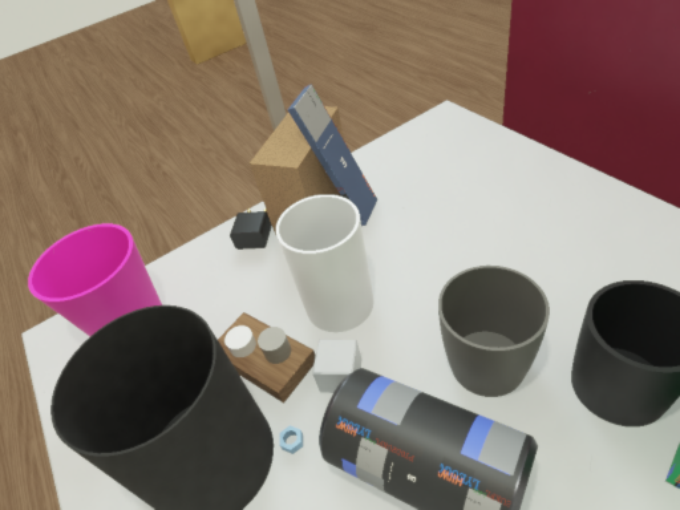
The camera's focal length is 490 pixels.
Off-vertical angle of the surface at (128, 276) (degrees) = 7 deg
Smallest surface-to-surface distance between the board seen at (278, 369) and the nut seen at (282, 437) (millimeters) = 24mm
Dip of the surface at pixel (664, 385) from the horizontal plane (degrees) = 89 deg
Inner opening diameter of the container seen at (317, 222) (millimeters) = 61mm
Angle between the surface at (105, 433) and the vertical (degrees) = 0 deg
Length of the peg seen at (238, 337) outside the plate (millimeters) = 13mm
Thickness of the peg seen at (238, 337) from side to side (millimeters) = 22mm
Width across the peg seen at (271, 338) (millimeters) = 22mm
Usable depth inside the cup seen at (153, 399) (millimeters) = 117mm
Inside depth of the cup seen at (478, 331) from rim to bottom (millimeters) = 69mm
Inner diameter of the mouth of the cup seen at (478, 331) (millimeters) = 66mm
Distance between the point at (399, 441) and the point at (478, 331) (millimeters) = 141mm
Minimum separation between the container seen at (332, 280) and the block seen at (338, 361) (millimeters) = 26mm
